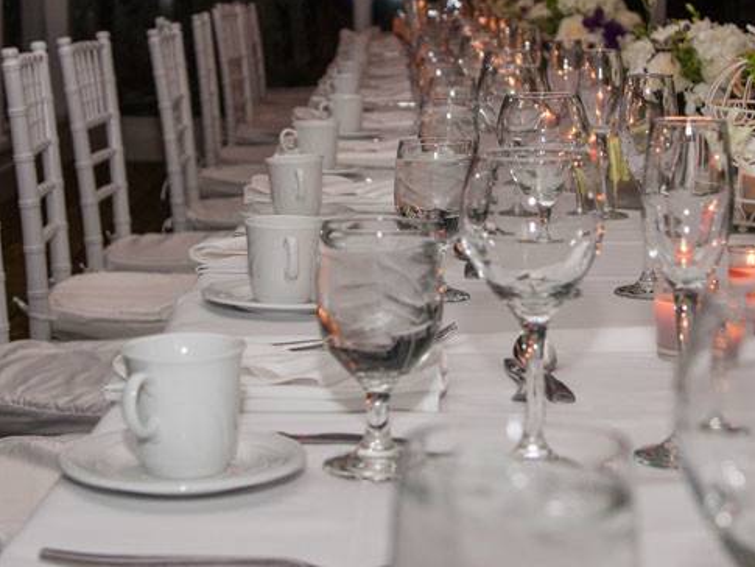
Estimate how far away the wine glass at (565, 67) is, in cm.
270.9
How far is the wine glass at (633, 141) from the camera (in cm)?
200.8
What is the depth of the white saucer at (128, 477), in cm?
115.1
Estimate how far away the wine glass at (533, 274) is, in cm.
123.8
